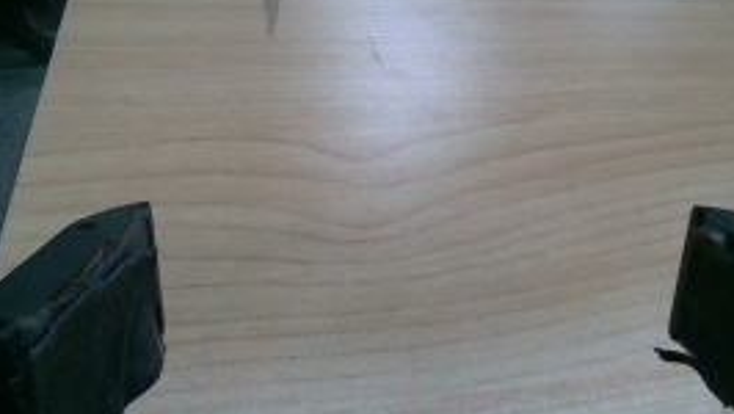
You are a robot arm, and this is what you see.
Q1. how far away is the surface at column 89, row 150 from the camera in this shot
(in inches) Answer in JSON.
A1. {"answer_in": 6.4}

Q2. How far is the surface at column 175, row 313 located from the surface at column 249, row 23, in inches? Answer in JSON.
A2. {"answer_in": 4.7}

Q3. How much distance separates the camera from the surface at column 688, row 1, in inches? Answer in JSON.
A3. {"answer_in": 10.0}

Q4. Find the difference in distance from the camera, the surface at column 175, row 56 versus the surface at column 685, row 404. (in inches) Answer in JSON.
A4. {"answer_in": 2.6}

Q5. Which sits further from the lens, the surface at column 249, row 23 or the surface at column 175, row 313? Answer in JSON.
A5. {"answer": "surface at column 249, row 23"}

Q6. Depth reading at the surface at column 332, row 17, in inches? Answer in JSON.
A6. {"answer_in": 8.7}

